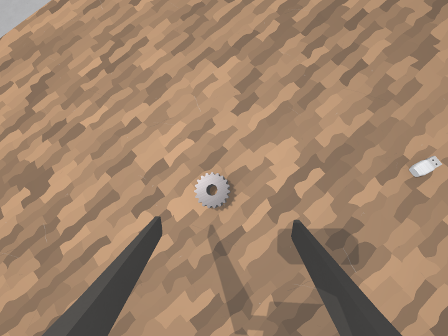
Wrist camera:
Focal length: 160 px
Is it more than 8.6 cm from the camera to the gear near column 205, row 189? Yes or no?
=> yes
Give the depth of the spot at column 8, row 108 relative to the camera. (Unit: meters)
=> The depth is 0.263 m.
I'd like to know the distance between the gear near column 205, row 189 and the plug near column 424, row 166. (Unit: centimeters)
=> They're about 25.6 cm apart.
